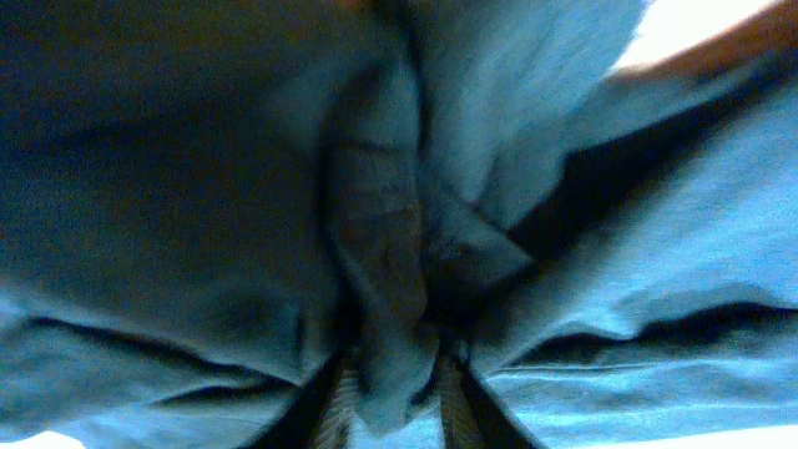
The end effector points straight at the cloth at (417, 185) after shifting six millimetres right and twenty-nine millimetres up.
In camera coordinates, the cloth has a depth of one hundred twenty-three millimetres.
